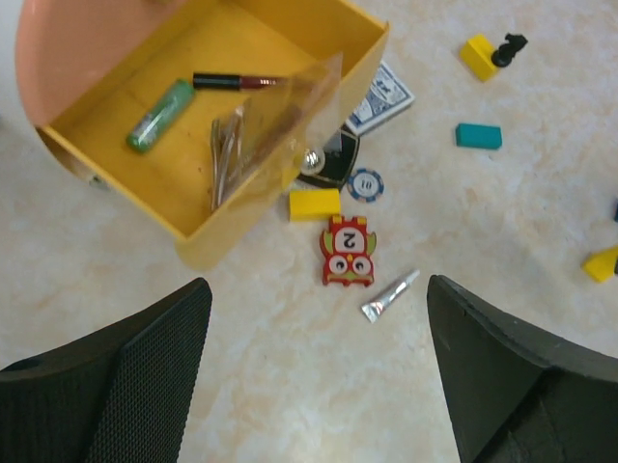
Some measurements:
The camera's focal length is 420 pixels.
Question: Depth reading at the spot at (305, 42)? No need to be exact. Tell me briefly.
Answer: Measured from the camera, the spot at (305, 42) is 37 cm away.

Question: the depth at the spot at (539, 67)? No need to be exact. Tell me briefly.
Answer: The spot at (539, 67) sits 53 cm from the camera.

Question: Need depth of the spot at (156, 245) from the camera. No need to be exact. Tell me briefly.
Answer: Seen from the camera, the spot at (156, 245) lies at a depth of 41 cm.

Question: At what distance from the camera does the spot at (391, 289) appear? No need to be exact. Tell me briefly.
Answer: Seen from the camera, the spot at (391, 289) lies at a depth of 41 cm.

